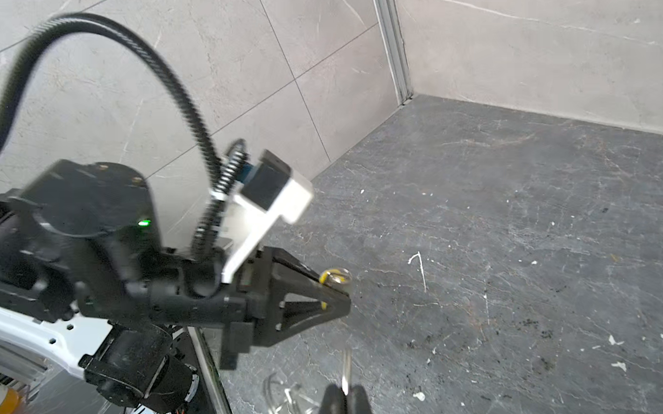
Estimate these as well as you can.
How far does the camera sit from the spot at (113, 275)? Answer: Around 21 cm.
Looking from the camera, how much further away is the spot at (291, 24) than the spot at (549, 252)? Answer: Around 31 cm.
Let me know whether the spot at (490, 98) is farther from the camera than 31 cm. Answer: Yes.
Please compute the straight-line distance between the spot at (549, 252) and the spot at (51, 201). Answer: Around 50 cm.
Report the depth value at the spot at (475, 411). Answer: Around 32 cm.
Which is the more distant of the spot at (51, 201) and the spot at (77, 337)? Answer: The spot at (77, 337).
